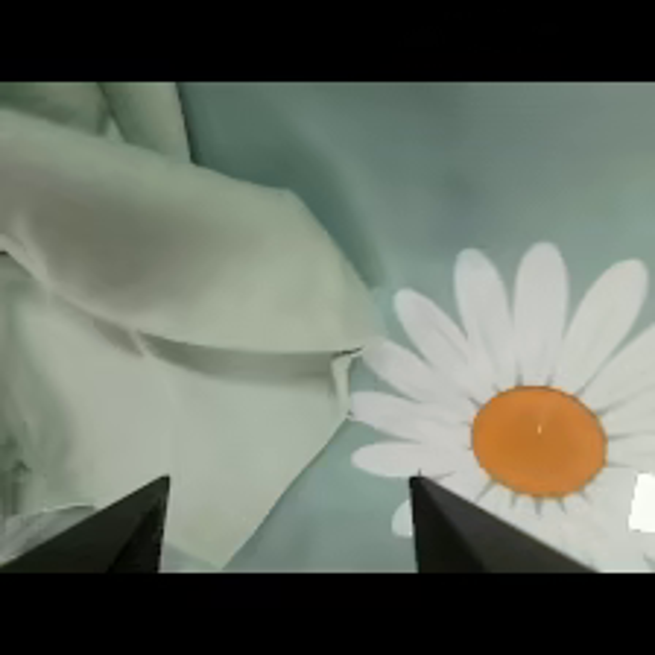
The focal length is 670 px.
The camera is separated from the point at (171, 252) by 23 cm.
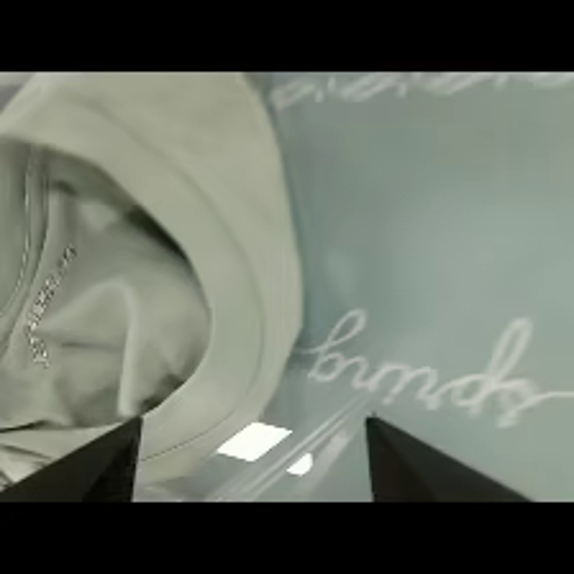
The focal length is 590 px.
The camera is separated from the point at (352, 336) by 26 cm.
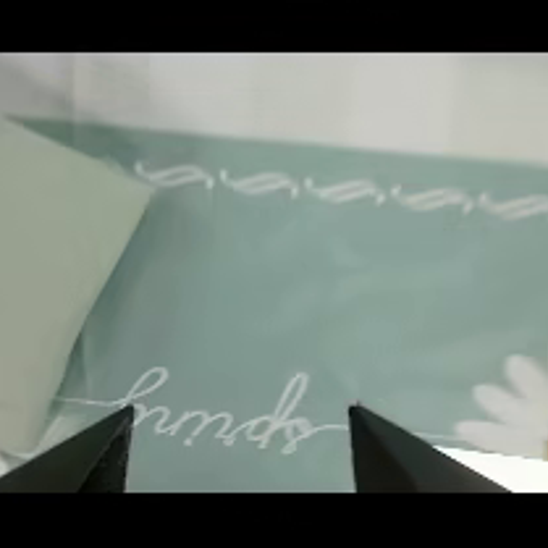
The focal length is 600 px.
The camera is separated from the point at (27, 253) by 27 cm.
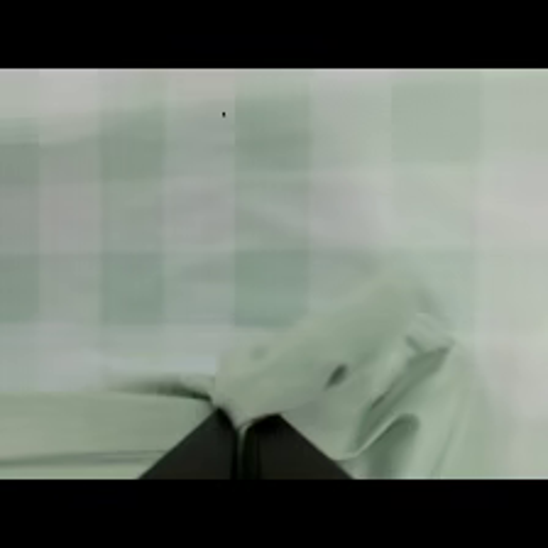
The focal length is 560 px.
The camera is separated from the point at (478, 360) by 26 cm.
